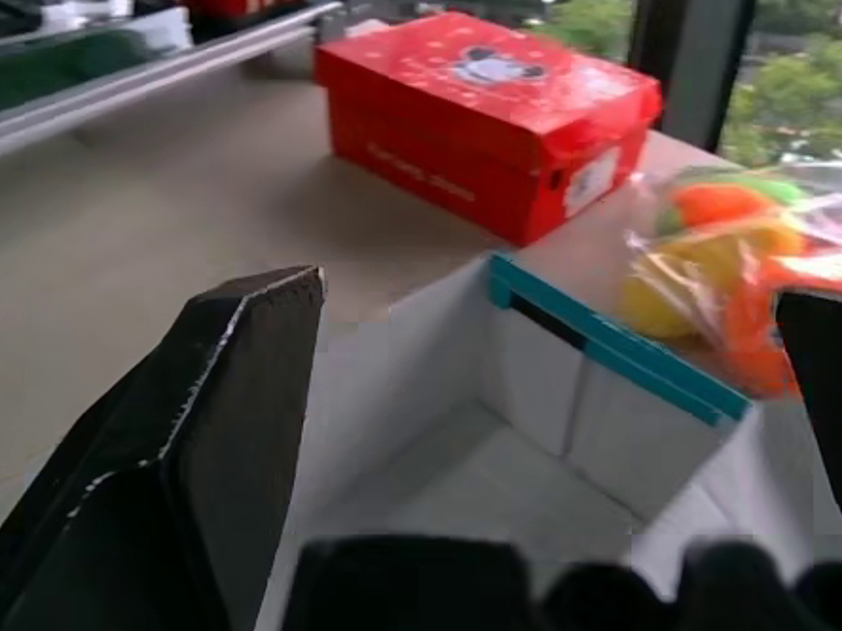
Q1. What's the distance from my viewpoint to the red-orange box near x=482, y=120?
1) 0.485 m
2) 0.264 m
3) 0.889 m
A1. 1)

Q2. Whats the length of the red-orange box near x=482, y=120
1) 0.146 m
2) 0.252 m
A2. 2)

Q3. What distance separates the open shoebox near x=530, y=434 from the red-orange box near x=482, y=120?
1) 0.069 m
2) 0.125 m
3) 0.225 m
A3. 3)

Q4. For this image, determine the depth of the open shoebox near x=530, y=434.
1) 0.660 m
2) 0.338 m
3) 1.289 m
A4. 2)

